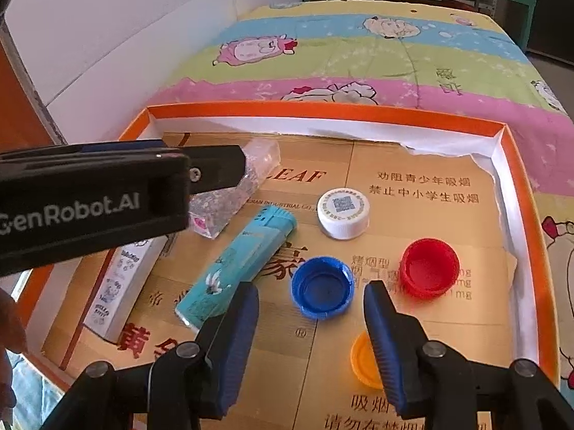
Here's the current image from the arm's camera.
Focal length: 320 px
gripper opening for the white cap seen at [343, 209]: 28 mm.
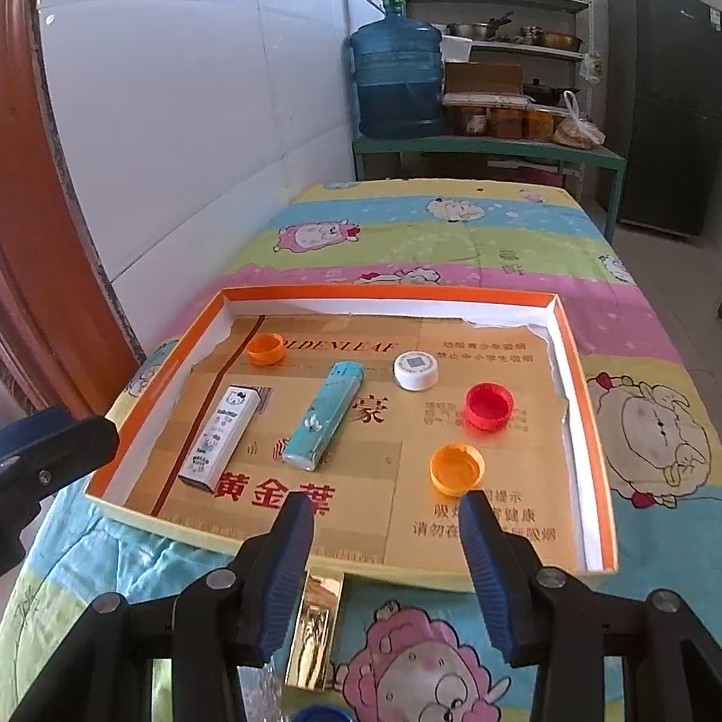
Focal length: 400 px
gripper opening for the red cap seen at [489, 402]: 31 mm.
